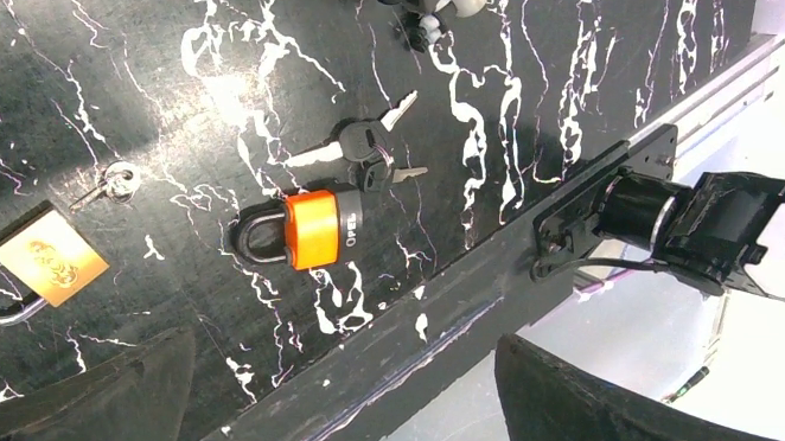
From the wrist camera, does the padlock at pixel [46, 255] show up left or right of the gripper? left
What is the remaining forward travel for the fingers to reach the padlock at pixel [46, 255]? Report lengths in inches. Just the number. 2.7
